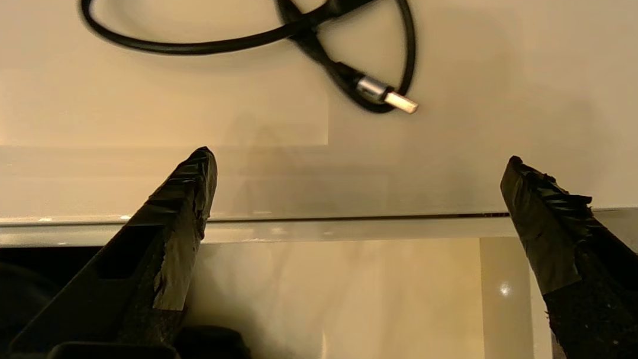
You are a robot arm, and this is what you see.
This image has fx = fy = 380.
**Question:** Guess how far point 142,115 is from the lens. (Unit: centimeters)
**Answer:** Point 142,115 appears at a camera distance of 17.0 cm.

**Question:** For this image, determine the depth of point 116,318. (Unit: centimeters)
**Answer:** Along the camera's viewing axis, point 116,318 is 6.8 cm out.

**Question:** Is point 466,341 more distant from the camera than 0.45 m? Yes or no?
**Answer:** No.

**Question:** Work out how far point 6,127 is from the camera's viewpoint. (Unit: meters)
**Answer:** The camera sees point 6,127 at a depth of 0.166 m.

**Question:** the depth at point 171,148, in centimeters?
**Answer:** Seen from the camera, point 171,148 lies at a depth of 16.9 cm.

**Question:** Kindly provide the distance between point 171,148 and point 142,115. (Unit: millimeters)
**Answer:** In the real scene, point 171,148 and point 142,115 are separated by 20 mm, point to point.

